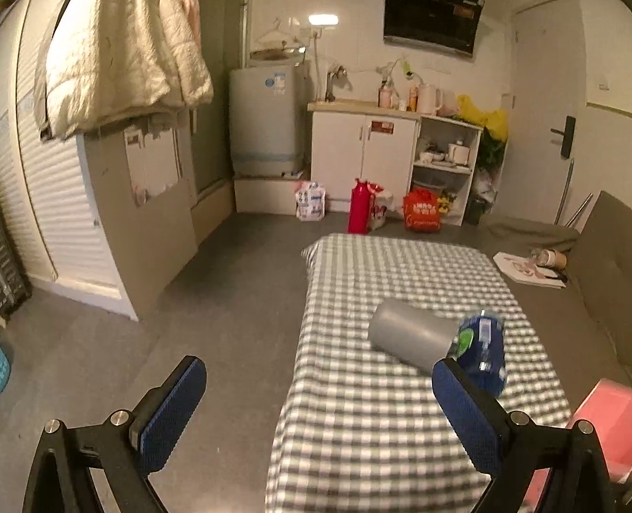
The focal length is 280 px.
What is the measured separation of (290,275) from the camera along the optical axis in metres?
1.370

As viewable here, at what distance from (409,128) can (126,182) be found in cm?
167.6

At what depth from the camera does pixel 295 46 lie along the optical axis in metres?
1.767

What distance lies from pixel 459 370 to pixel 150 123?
1269mm

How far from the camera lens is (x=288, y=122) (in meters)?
1.667

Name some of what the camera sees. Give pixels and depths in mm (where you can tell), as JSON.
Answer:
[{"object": "grey sofa", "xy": [621, 261]}, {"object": "blue packet", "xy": [484, 351], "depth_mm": 261}, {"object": "grey cylinder", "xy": [407, 338], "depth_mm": 298}, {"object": "red flask", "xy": [359, 207], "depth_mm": 1637}]

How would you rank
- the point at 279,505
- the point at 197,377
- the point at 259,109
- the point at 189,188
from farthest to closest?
1. the point at 259,109
2. the point at 189,188
3. the point at 279,505
4. the point at 197,377

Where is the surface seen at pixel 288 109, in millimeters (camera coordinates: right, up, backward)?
(-178, 961, -1616)

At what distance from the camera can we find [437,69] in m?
1.693

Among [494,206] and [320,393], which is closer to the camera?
[320,393]

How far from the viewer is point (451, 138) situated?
6.004 feet

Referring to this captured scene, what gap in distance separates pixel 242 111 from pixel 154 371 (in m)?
1.627

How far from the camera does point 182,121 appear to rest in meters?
1.186

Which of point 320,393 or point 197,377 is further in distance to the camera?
point 320,393

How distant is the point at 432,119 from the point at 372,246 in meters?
1.687

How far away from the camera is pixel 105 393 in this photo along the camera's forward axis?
0.698 m

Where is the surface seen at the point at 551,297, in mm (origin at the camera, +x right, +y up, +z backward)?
(877, -129, -750)

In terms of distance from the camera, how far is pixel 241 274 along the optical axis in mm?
1362
